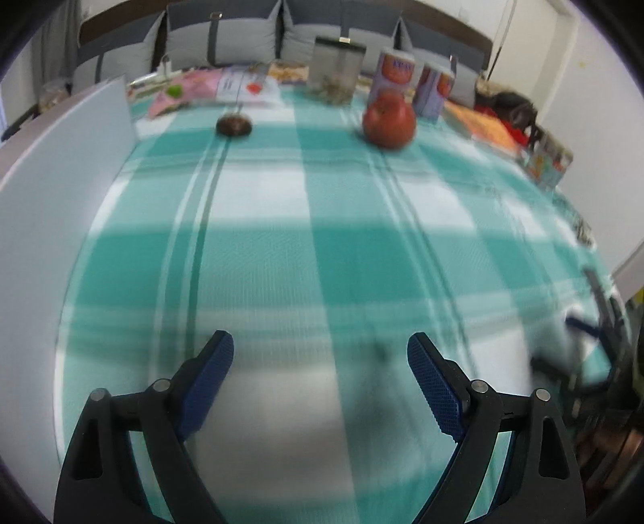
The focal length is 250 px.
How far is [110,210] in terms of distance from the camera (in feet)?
0.53

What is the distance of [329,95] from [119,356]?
43.6cm

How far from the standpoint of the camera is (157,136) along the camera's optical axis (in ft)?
0.77

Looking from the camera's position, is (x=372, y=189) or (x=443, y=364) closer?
(x=443, y=364)

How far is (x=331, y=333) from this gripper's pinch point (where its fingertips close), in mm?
9

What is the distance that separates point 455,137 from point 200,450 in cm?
54.4

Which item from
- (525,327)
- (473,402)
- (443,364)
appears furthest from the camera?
(525,327)

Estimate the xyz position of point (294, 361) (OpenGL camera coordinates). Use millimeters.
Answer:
(-13, -50, -124)

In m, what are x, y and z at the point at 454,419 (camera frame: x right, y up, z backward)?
(0.045, -0.051, -0.062)

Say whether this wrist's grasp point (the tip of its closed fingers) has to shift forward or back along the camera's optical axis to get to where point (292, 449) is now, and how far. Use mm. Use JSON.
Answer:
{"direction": "back", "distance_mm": 34}

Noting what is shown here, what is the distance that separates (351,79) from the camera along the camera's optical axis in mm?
320

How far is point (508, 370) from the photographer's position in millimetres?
132

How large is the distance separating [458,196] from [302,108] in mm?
251

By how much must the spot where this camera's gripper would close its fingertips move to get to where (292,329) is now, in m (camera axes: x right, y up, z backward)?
(-0.014, 0.000, -0.003)

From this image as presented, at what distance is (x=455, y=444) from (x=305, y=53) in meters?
1.27

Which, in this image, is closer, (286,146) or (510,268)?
(510,268)

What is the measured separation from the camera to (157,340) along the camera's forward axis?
11.5 centimetres

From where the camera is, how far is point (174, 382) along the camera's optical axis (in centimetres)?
6.9

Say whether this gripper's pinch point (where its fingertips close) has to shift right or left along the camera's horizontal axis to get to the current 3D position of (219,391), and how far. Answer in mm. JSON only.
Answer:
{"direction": "left", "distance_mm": 50}

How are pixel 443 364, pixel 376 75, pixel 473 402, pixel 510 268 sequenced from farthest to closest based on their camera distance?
1. pixel 376 75
2. pixel 510 268
3. pixel 443 364
4. pixel 473 402

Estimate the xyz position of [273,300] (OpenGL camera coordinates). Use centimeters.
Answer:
(-2.6, -1.9, -14.2)

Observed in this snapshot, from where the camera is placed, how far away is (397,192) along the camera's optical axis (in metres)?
0.22

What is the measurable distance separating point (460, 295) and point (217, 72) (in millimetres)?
456

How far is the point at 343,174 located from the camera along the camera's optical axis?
0.22 m

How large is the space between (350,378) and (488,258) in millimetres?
173

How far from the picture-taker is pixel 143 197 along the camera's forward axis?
6.86 inches

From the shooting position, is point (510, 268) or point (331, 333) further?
point (510, 268)
